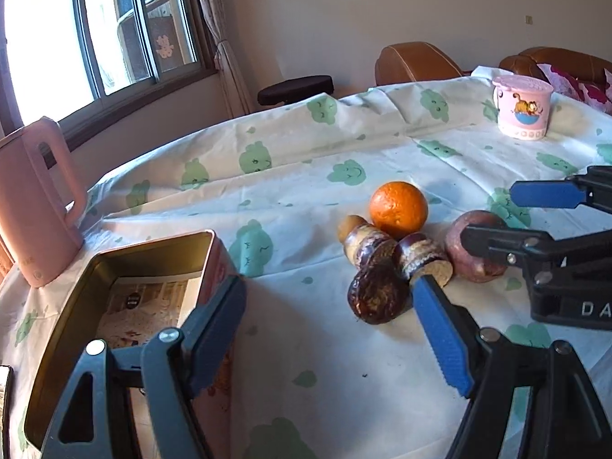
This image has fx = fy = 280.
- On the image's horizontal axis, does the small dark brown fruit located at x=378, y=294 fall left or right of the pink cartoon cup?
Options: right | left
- left
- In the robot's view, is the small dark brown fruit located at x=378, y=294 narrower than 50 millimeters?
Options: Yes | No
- Yes
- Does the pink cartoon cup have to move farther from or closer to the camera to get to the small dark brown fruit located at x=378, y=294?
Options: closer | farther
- closer
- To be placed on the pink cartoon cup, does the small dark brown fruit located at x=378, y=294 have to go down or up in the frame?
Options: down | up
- up
